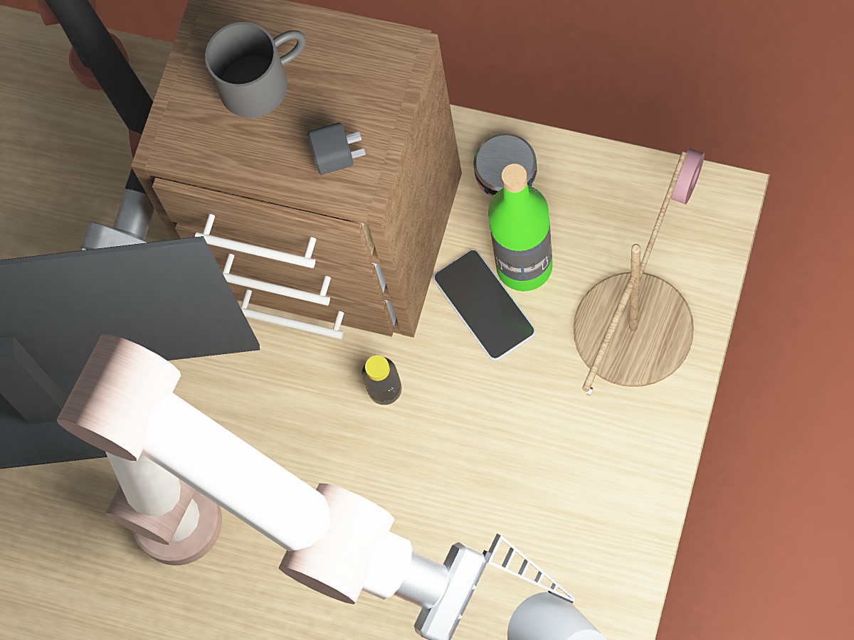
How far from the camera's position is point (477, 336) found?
2627 mm

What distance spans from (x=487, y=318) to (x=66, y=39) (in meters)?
0.745

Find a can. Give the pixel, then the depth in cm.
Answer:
(502, 156), 268.0 cm

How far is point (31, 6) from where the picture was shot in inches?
150.10

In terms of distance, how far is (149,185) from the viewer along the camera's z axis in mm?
2356

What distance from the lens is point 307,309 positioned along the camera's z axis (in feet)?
8.576

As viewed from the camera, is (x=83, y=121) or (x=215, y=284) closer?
(x=215, y=284)

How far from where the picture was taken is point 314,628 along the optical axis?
8.284ft

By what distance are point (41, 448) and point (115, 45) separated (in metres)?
0.538

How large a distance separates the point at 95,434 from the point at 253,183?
489mm

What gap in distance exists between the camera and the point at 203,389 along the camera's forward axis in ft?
8.676

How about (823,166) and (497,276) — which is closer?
(497,276)

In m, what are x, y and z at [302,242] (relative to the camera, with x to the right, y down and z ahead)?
(-0.148, -0.093, 2.362)

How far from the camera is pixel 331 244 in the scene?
2342mm

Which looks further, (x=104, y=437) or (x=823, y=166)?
(x=823, y=166)

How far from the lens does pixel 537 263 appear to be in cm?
256.9

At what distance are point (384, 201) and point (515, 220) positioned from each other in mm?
242

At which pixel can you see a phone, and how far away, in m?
(484, 305), 2.640 m

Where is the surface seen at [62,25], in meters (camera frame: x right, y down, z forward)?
(-0.465, -0.376, 2.541)
